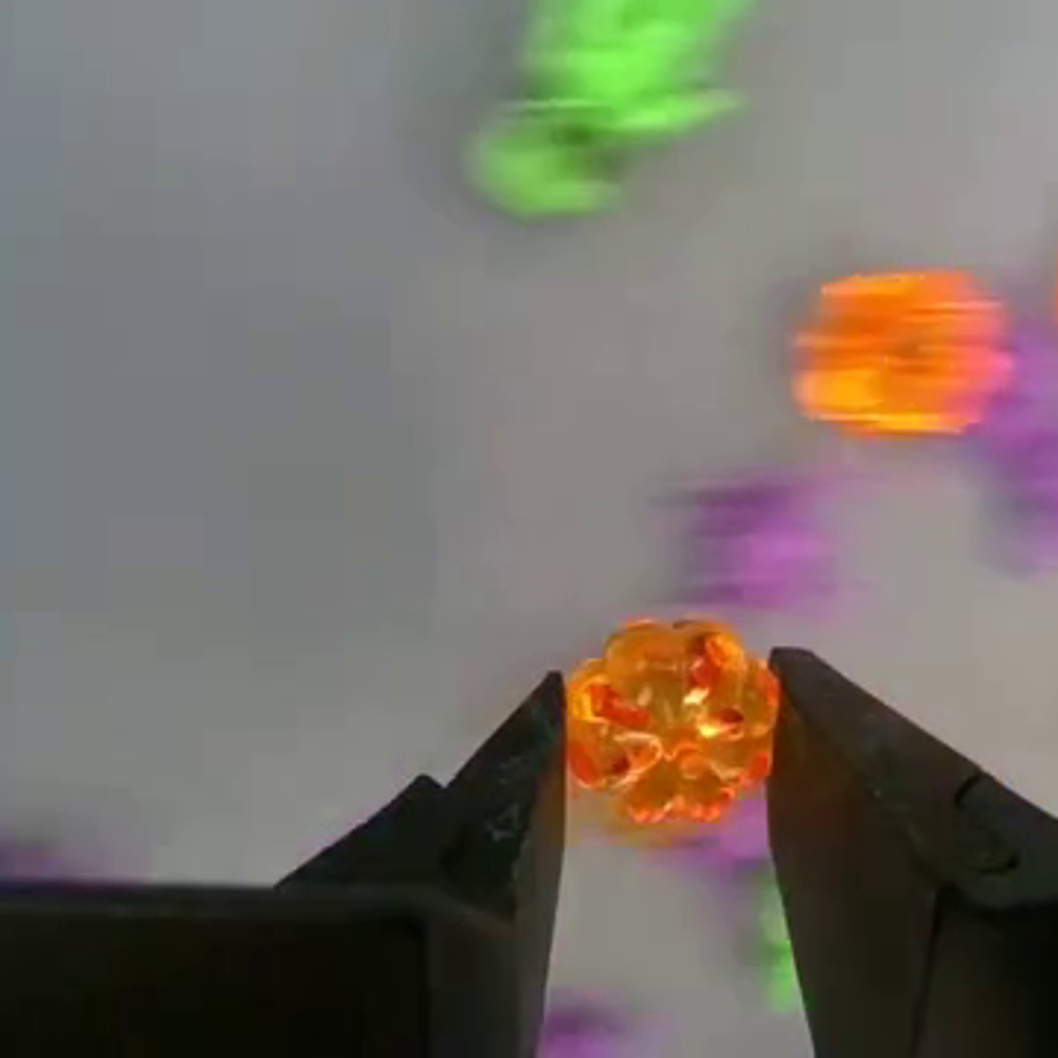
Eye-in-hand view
If the orange trinket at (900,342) were pushed directly away from the centre of the photo, which way would it move in the image, right or left?
Answer: right
In standard image coordinates, where y grows downward, which of the green skeleton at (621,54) or the orange trinket has the smaller y value?
Answer: the green skeleton
Which direction, right or left from the camera's perspective, does the orange trinket travel if someone pushes it directly away from the green skeleton?
Answer: right
Cutting away the image from the top down, is the green skeleton gone before the orange trinket?
Answer: yes
